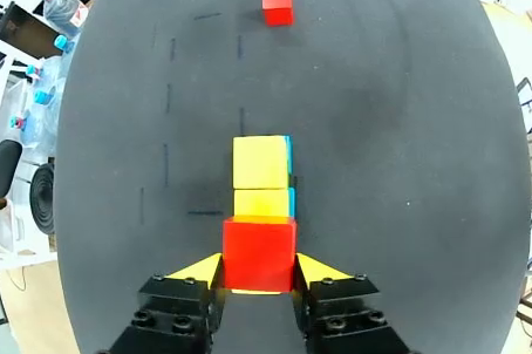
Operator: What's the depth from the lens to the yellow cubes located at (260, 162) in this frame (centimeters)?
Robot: Depth: 14.2cm.
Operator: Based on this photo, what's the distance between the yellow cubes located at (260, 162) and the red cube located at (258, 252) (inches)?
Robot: approx 2.1in
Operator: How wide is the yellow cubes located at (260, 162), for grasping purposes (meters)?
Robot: About 0.034m.
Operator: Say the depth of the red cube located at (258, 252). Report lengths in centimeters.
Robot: Roughly 10.8cm.
